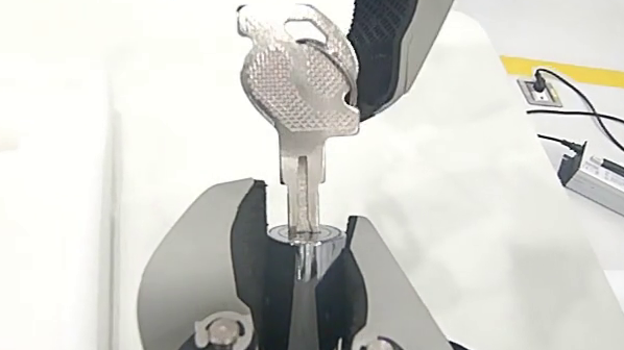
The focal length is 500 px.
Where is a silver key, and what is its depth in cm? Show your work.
Position in the image: (297, 76)
Endpoints: (294, 6), (310, 233)
Span in the image = √((310 − 294)² + (233 − 6)²) = 228 px
Actual span ≈ 4.8 cm
Distance = focal length × actual span ÷ span in the image = 500 × 4.8 ÷ 228 = 10.5 cm
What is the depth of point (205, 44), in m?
0.433
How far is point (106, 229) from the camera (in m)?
0.281
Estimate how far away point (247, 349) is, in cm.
8.8
